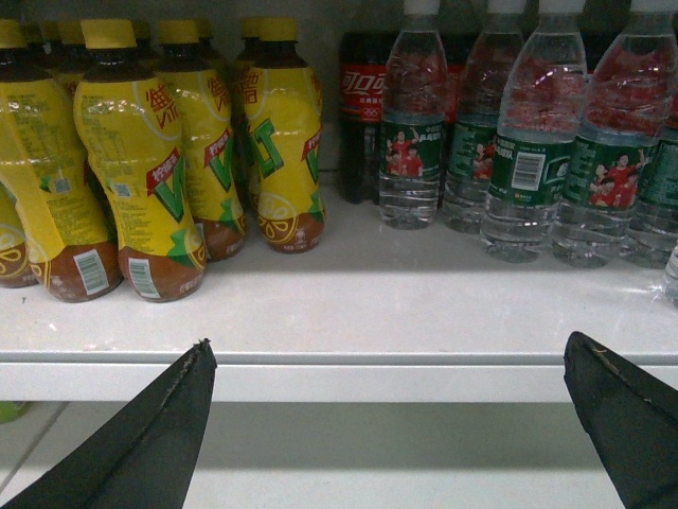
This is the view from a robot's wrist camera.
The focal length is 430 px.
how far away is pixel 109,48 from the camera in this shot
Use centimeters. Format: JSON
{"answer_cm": 26.4}
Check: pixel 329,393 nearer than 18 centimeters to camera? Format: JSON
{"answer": false}
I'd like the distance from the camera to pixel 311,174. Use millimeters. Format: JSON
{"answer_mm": 392}
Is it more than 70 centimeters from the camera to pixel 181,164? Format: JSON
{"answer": false}
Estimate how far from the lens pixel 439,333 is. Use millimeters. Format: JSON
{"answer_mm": 324}
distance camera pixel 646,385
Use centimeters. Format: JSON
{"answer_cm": 7.9}
